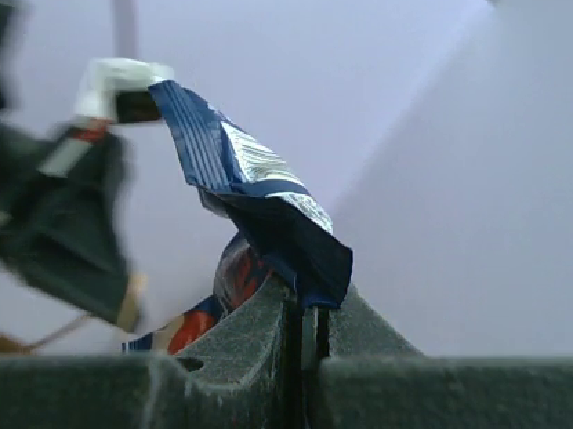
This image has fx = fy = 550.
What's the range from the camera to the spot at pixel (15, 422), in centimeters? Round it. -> It's about 3 cm away.
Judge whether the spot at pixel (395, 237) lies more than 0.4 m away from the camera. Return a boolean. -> true
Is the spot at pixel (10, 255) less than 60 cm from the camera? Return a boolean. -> true
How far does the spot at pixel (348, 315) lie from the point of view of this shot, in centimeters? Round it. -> I'd say 10 cm.
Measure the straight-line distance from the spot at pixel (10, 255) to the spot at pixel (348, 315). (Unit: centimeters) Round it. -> My estimate is 26 cm.
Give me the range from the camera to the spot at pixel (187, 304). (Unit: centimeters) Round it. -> Its depth is about 96 cm.
